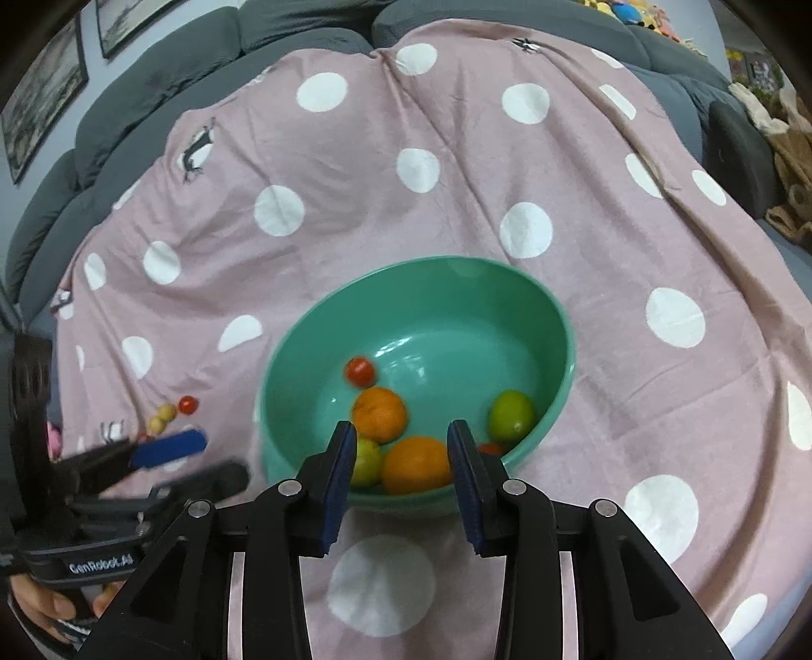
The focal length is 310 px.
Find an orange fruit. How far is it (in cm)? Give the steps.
Position in the image: (379, 411)
Endpoints: (353, 403), (406, 425)
Size in the image = √((406 - 353)² + (425 - 403)²) = 57 px
Real size ≈ 4.2 cm
Distance = focal length × real size / size in the image = 310 × 4.2 / 57 = 22.8 cm
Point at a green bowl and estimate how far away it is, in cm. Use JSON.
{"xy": [452, 333], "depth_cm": 28.1}
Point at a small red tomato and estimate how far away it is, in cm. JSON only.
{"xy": [359, 372], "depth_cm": 26.0}
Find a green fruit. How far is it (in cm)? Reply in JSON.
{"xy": [368, 468], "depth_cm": 18.3}
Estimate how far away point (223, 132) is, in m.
0.304
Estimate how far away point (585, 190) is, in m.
0.279
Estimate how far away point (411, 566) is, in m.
0.156
